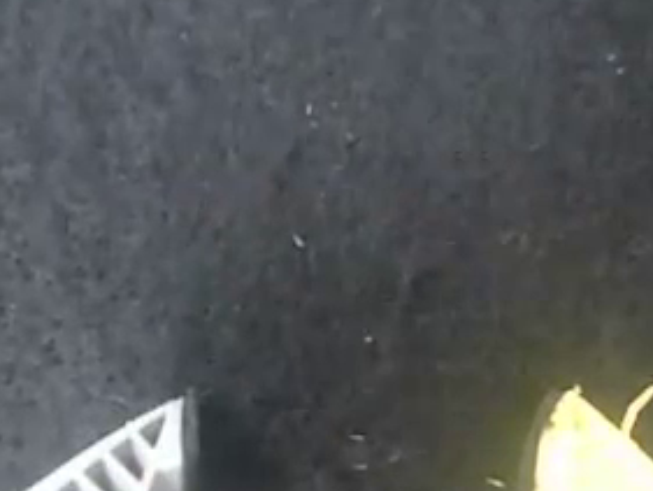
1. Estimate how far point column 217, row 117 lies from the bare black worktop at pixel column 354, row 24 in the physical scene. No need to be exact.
Looks like 18 mm.
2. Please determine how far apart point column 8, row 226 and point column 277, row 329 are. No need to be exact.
33 mm
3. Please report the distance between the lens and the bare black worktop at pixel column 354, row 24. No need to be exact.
Around 116 mm.
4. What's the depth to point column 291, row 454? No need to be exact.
Looks like 124 mm.
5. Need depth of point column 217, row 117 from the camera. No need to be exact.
It's 118 mm away.
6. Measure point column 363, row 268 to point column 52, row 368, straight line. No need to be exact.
Approximately 38 mm.
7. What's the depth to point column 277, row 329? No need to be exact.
Approximately 121 mm.
